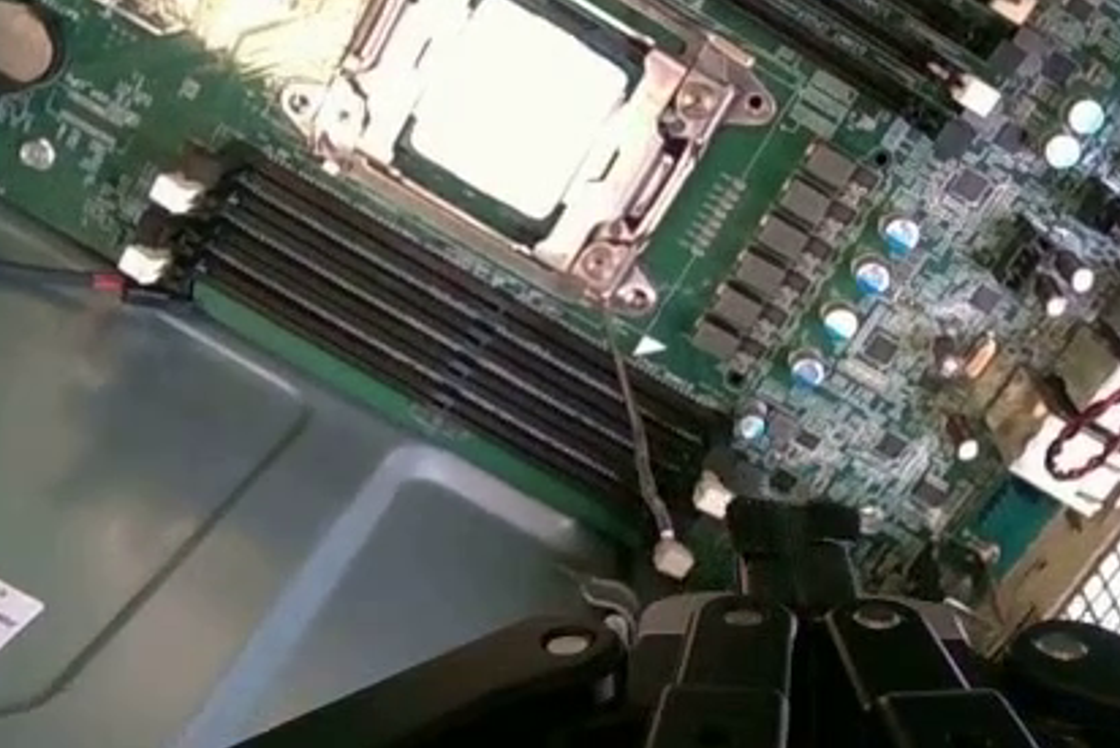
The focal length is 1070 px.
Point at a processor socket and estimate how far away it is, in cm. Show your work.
Position in the image: (496, 99)
Opposite edges: (360, 16), (686, 178)
Size in the image = √((686 − 360)² + (178 − 16)²) = 364 px
True size ≈ 8.4 cm
Distance = focal length × true size ÷ size in the image = 1070 × 8.4 ÷ 364 = 24.7 cm
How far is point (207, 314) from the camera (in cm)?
27.2
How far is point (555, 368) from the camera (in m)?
0.271
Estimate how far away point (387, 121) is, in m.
0.252
